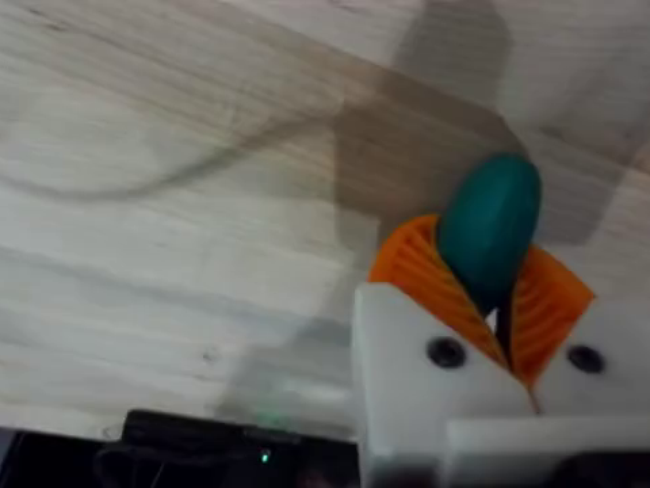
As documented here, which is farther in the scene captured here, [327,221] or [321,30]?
[327,221]

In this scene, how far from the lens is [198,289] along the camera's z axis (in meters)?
0.20

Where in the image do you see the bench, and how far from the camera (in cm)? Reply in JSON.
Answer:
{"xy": [114, 271], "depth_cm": 20.0}

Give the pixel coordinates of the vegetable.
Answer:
[488,233]

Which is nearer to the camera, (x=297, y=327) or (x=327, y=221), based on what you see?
(x=327, y=221)

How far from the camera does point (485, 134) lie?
0.16 m

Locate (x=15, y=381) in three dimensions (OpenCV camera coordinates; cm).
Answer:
(-15.2, 6.8, 24.7)

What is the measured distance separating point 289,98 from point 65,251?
10.8 centimetres

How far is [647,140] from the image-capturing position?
16.1 cm

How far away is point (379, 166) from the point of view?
6.65 inches

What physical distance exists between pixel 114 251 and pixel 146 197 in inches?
1.23

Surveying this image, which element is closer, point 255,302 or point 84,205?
point 84,205

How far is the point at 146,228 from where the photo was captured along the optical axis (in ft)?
0.61

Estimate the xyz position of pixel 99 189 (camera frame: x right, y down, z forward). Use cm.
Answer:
(-7.9, -1.9, 17.5)

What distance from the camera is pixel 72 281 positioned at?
0.20 meters

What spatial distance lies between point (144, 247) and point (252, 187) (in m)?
0.05

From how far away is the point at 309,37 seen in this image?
145 millimetres

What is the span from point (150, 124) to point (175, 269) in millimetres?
61

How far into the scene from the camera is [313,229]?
185 millimetres
